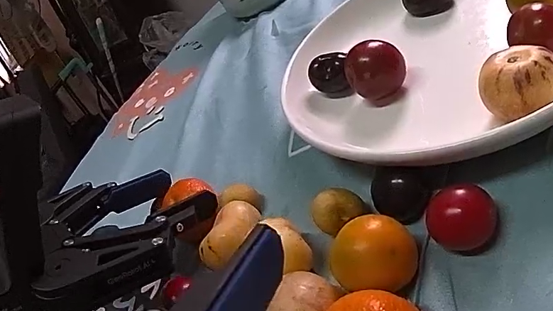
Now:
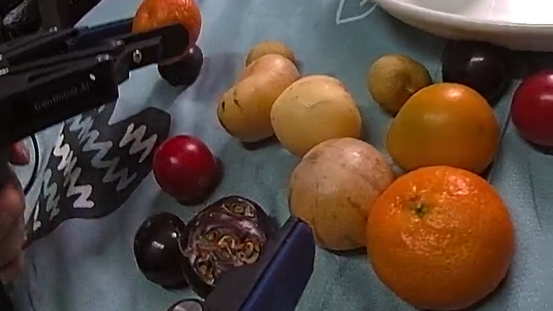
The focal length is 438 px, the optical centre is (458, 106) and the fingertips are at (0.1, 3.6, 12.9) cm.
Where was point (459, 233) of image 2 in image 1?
out of view
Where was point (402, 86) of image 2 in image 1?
[337, 217]
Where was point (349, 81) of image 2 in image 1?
[299, 216]
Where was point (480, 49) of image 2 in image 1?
[400, 172]
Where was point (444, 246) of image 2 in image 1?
out of view
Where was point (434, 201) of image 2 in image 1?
out of view
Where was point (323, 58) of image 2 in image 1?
[280, 194]
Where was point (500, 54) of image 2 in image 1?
[416, 173]
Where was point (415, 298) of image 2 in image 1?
out of view
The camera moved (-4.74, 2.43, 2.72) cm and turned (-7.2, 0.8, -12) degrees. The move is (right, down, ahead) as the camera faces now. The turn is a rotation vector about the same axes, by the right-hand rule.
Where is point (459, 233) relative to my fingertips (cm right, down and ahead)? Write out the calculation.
In image 1: out of view, so can't triangulate
Estimated depth ~ 11.8 cm
Right of the camera = (x - centre x) * depth / focal length = (459 - 458) * 11.8 / 438 = 0.0 cm
Down from the camera = (y - centre y) * depth / focal length = (233 - 106) * 11.8 / 438 = 3.4 cm
Offset = (right, down, depth) - fingertips = (0.0, 3.4, 11.8) - (0.1, 3.6, 12.9) = (-0.1, -0.2, -1.1) cm
Between the fingers? yes
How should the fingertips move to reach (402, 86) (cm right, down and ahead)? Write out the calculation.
In image 1: (337, 217)
Lens distortion: too large to triangulate
Estimated depth ~ 18.8 cm
Right of the camera = (x - centre x) * depth / focal length = (402 - 458) * 18.8 / 438 = -2.4 cm
Down from the camera = (y - centre y) * depth / focal length = (86 - 106) * 18.8 / 438 = -0.9 cm
Offset = (right, down, depth) - fingertips = (-2.4, -0.9, 18.8) - (0.1, 3.6, 12.9) = (-2.5, -4.5, 5.9) cm
Between the fingers? no
